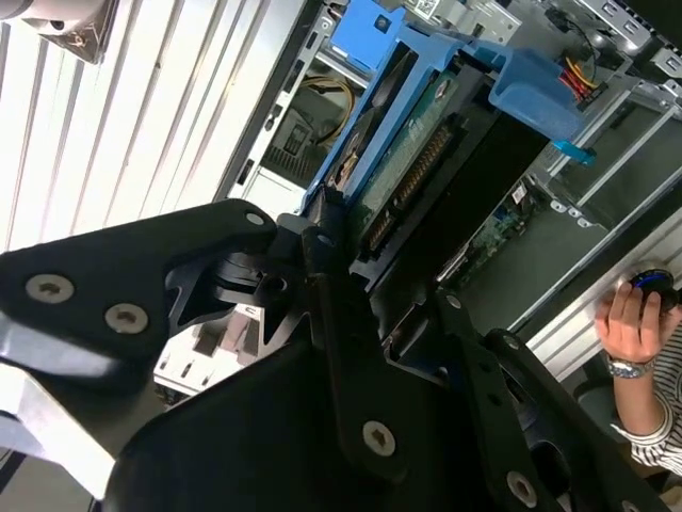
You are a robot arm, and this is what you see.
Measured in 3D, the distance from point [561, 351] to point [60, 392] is 0.775m.
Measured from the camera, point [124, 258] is 0.079m away.
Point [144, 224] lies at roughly 0.089m from the camera.
